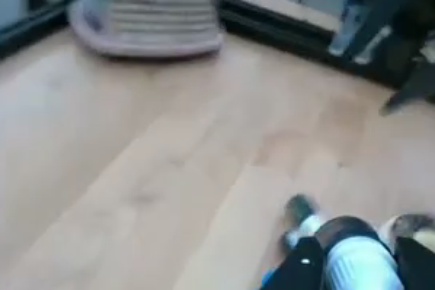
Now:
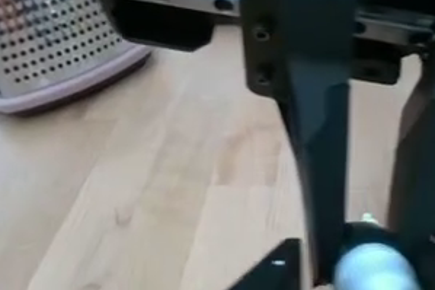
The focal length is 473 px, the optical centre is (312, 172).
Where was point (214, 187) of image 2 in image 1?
[250, 166]
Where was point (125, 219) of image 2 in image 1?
[177, 164]
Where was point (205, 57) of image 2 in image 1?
[259, 68]
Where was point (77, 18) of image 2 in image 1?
[179, 2]
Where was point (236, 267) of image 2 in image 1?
[256, 225]
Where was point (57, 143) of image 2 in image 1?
[129, 90]
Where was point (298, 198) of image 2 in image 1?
[311, 195]
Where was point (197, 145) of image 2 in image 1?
[241, 131]
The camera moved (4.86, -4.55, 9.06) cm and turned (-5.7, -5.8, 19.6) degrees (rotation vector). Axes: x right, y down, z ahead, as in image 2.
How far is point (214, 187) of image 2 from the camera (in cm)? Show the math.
Match in image 1: (250, 166)
Lens distortion: small
Without the rotation = (250, 166) rotated by (5.7, 5.8, -19.6) degrees = (291, 133)
Parallax in x = 291 − 214 = 77 px
Pixels from centre = 291 − 312 = -21 px
Depth = (focal length × move right − pixels from centre × move ahead) ÷ parallax = (473 × 4.86 − (-21) × 9.06) ÷ 77 = (2298.78 − (-190.26)) ÷ 77 = 2489.04 ÷ 77 = 32.3 cm
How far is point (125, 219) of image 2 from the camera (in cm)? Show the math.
Match in image 1: (177, 164)
Lens distortion: small
Without the rotation = (177, 164) rotated by (5.7, 5.8, -19.6) degrees = (224, 155)
Parallax in x = 224 − 125 = 99 px
Pixels from centre = 224 − 312 = -88 px
Depth = (focal length × move right − pixels from centre × move ahead) ÷ parallax = (473 × 4.86 − (-88) × 9.06) ÷ 99 = (2298.78 − (-797.28)) ÷ 99 = 3096.06 ÷ 99 = 31.3 cm
